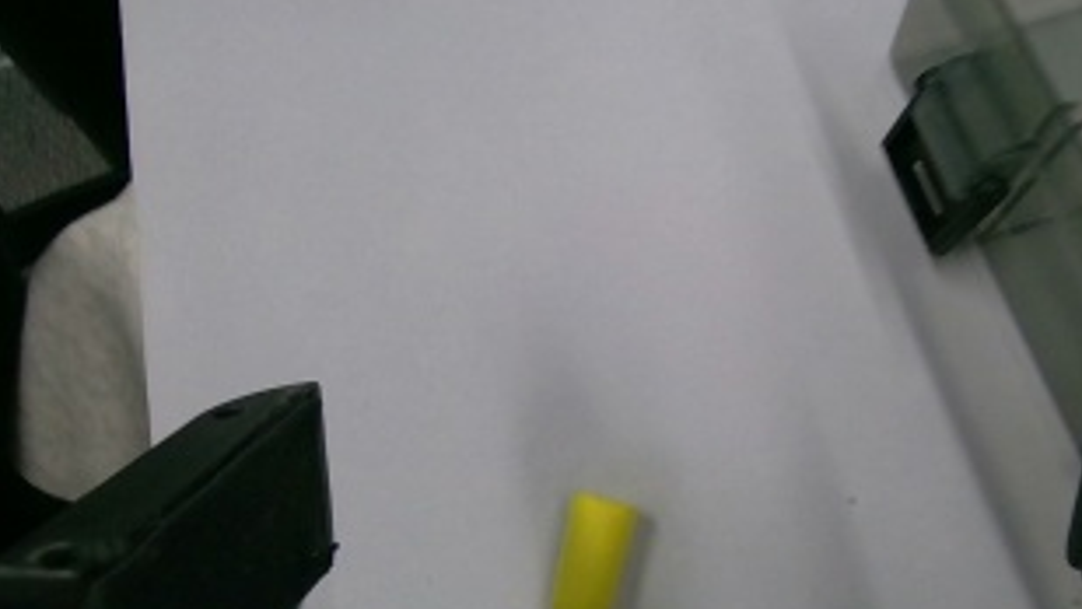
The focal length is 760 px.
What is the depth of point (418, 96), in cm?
17.8
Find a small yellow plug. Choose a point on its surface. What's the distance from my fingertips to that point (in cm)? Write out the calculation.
Where the fingertips would meet: at (682, 394), depth ~ 11.2 cm
Small yellow plug: at (593, 565), depth ~ 13.2 cm
Ahead = object depth - fingertip depth = 13.2 - 11.2 = 2.0 cm
Right of the fingertips ~ -1.4 cm
Down from the fingertips ~ 3.1 cm
Total distance = sqrt(ahead**2 + right**2 + down**2) = sqrt(2.0**2 + (-1.4)**2 + 3.1**2) = 3.9 cm
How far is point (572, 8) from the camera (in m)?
0.183
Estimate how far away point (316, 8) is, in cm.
18.8
